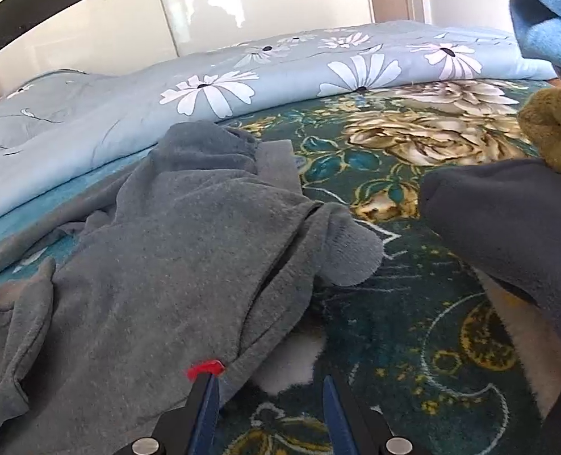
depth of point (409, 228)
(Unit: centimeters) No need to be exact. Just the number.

27

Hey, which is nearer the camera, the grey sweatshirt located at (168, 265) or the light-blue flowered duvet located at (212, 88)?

grey sweatshirt

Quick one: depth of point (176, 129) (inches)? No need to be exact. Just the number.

15

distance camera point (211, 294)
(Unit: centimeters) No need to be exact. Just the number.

19

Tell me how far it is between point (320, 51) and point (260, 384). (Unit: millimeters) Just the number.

713

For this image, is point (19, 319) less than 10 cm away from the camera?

no

